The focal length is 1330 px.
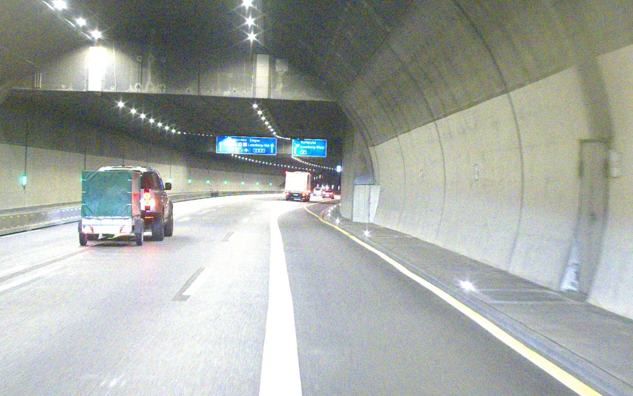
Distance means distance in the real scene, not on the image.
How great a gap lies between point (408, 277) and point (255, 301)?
5.76 metres

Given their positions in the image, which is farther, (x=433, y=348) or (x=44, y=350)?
(x=433, y=348)

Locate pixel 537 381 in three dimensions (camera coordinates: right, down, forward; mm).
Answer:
(1782, 1467, 10777)

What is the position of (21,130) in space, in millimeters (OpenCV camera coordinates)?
(-13381, -3030, 60311)

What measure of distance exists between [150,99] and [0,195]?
25.0 ft

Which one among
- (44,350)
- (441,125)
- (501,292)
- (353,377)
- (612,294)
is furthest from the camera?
(441,125)

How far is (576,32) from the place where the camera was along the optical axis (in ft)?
53.0

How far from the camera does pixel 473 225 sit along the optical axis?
94.8 feet

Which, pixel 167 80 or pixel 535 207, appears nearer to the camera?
pixel 535 207

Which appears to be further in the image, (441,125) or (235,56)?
(235,56)

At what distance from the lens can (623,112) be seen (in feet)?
52.3

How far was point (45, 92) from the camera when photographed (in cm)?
5646

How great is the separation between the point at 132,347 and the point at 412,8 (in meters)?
15.5

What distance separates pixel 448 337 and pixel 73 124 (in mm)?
62961

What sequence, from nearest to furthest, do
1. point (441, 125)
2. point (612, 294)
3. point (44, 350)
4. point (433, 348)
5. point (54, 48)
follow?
point (44, 350) → point (433, 348) → point (612, 294) → point (441, 125) → point (54, 48)

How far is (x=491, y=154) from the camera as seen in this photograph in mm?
26491

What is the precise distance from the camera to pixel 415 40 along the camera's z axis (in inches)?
1154

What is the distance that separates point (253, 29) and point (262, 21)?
4.75 m

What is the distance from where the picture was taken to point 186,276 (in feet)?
72.6

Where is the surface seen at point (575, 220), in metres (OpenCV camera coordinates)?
(3.63, 0.31, 18.72)

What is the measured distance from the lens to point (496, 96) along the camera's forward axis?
24173 mm

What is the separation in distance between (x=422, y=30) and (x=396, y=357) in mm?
15948

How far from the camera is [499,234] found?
82.6 ft
